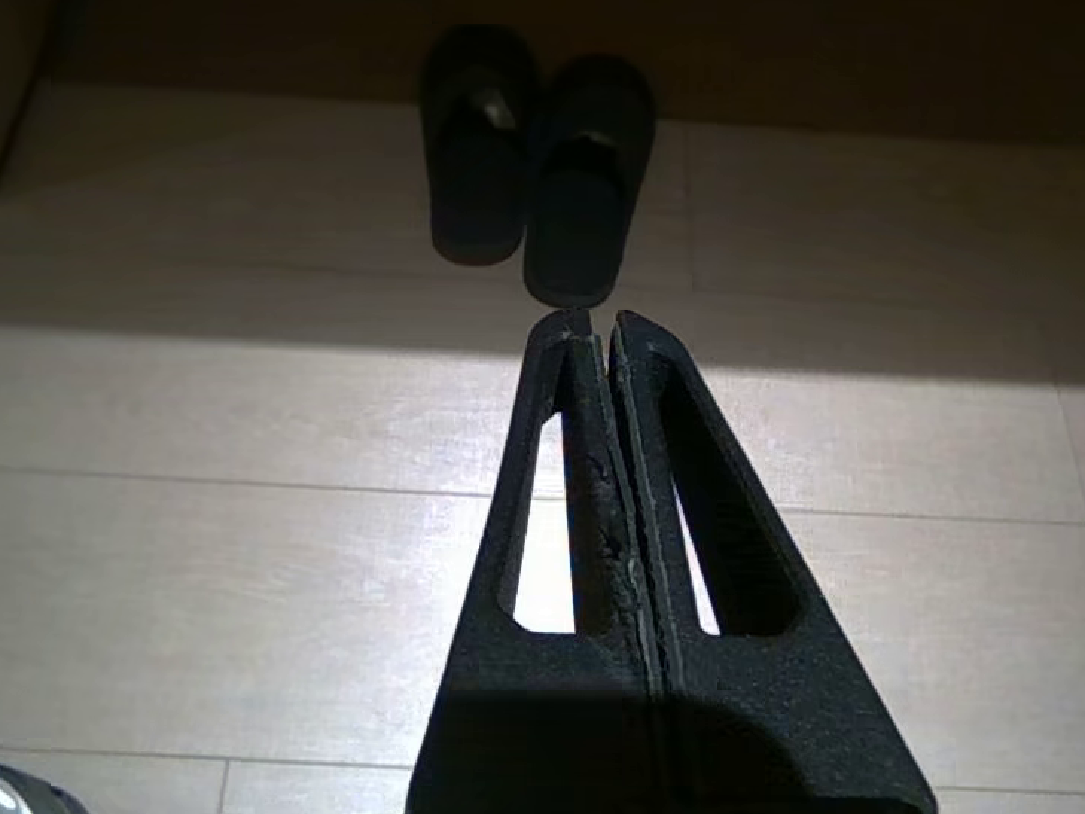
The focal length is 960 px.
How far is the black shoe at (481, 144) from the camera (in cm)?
87.7
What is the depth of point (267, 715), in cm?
65.4
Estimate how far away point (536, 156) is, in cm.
86.0
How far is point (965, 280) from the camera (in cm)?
84.5
